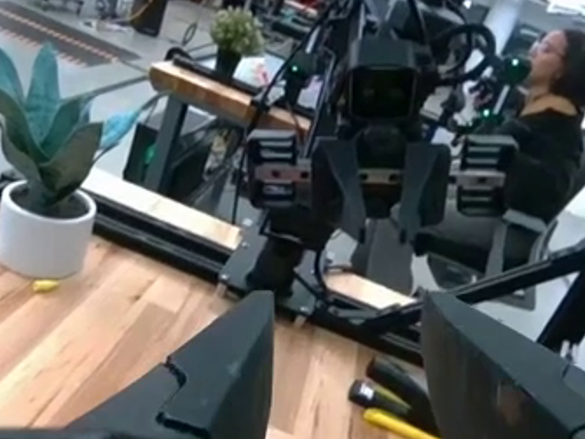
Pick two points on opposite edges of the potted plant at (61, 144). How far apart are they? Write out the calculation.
True size ≈ 25.6 cm
Endpoints: (53, 49), (74, 272)
Apparent size = √((74 - 53)² + (272 - 49)²) = 224 px
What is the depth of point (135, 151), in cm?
222.1
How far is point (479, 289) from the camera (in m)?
0.712
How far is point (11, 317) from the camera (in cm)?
56.8
